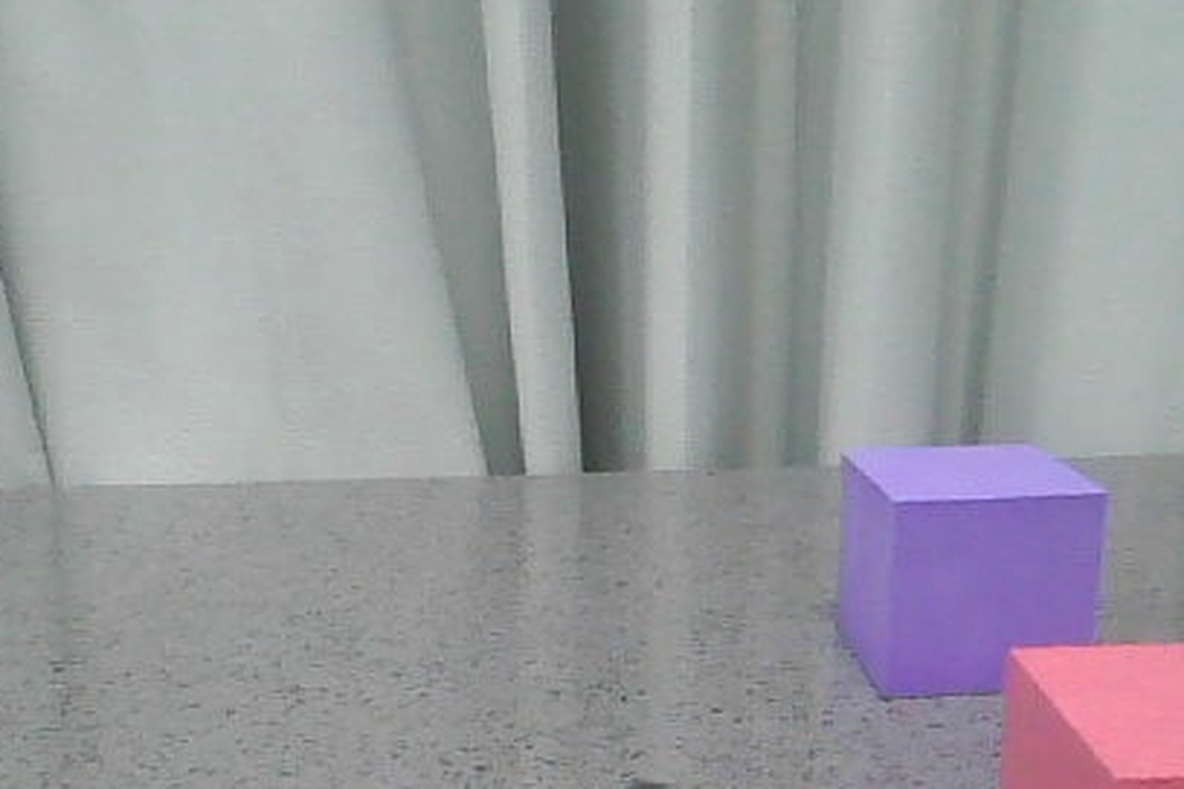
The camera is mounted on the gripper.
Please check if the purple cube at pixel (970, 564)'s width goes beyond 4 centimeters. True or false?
true
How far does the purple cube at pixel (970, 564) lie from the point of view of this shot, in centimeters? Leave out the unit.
39.9
